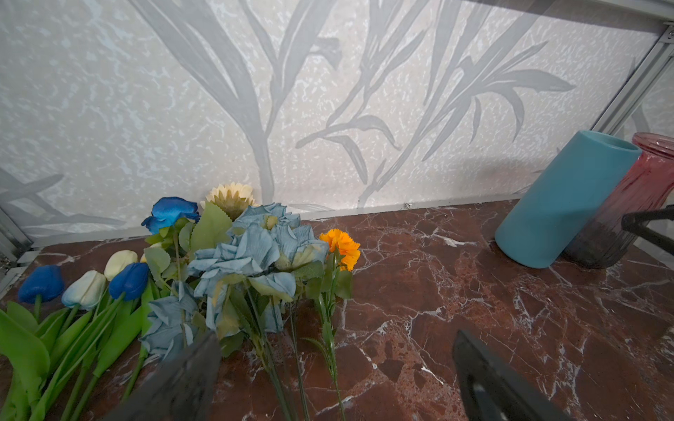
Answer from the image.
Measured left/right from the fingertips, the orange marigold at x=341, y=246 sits 0.01 metres right.
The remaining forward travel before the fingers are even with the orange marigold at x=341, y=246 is 0.23 metres.
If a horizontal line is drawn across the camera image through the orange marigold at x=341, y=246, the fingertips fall below it.
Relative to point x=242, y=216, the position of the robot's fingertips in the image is lower.
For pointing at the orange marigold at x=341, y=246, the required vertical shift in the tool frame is down.
